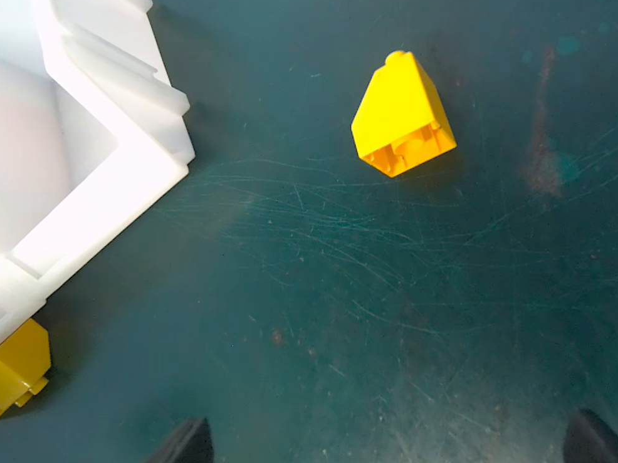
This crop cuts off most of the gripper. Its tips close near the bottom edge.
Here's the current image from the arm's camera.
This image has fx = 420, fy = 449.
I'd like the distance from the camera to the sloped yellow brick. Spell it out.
one hundred fifty-six millimetres
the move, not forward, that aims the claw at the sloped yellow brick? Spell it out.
fourteen millimetres right, forty-four millimetres up
